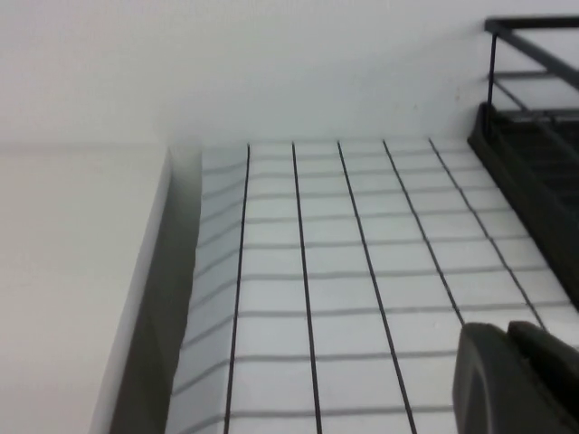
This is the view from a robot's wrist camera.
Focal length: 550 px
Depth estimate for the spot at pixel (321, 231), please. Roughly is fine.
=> 0.50 metres
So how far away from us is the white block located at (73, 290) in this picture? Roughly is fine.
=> 0.42 metres
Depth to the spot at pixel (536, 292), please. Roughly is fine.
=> 0.43 metres
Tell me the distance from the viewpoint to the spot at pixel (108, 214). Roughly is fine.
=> 0.52 metres
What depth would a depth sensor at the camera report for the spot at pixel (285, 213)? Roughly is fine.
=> 0.52 metres
